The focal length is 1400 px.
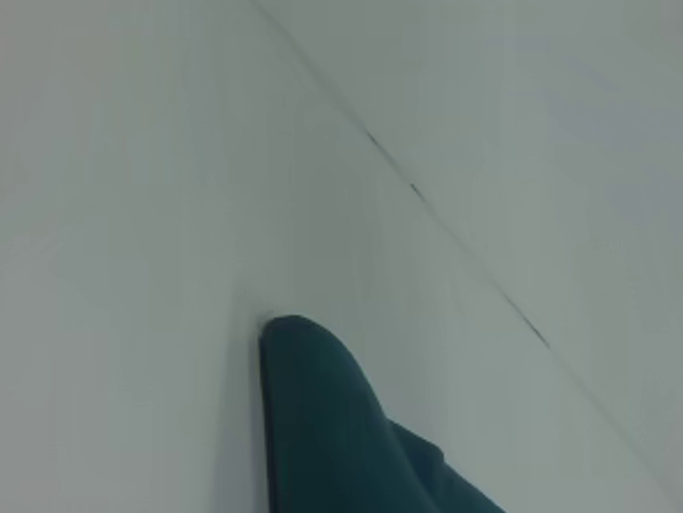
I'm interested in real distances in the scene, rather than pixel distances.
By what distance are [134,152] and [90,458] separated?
87mm

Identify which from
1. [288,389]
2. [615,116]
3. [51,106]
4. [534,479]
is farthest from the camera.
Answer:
[615,116]

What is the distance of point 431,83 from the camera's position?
0.566 metres

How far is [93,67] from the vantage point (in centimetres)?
33.8

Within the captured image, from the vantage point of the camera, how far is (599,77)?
2.738 feet

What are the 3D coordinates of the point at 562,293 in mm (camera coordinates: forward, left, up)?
(641, -99, -17)

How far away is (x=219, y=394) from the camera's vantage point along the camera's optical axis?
0.345 m

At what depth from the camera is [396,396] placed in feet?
1.446

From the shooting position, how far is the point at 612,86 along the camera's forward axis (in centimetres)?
85.7

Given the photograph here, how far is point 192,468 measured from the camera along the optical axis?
324 mm

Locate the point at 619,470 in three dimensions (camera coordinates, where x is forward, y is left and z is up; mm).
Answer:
(637, -124, -96)

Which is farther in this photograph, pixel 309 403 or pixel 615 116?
pixel 615 116

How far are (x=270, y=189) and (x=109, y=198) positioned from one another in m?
0.086

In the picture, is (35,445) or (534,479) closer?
(35,445)

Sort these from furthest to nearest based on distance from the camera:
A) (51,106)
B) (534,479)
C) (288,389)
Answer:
(534,479) → (288,389) → (51,106)

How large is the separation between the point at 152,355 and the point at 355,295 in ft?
0.406

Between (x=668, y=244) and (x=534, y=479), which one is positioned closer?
(x=534, y=479)

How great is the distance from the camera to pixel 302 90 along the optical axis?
17.62 inches

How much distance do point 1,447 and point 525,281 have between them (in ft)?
1.186

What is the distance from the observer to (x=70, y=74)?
0.328 metres

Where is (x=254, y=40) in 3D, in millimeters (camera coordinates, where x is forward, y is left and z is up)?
(427, 27, 66)

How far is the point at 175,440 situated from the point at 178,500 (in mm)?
14
